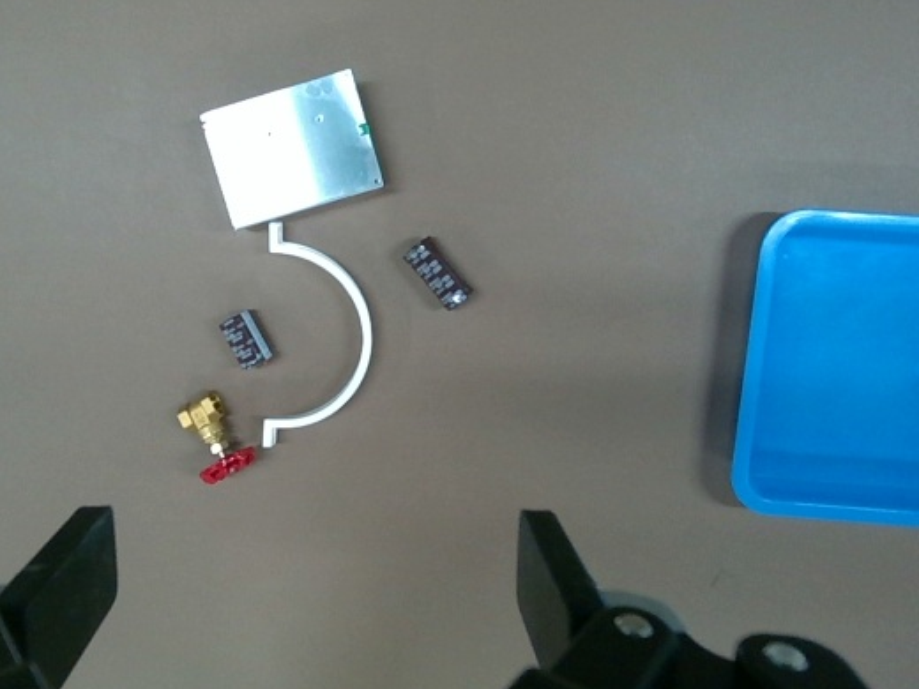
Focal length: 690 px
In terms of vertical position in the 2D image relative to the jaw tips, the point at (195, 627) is further down.
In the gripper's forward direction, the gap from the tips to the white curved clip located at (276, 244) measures 42.4 cm.
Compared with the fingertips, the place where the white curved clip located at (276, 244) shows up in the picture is higher.
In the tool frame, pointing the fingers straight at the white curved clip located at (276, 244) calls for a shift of 6.0 cm to the left and 6.2 cm up.
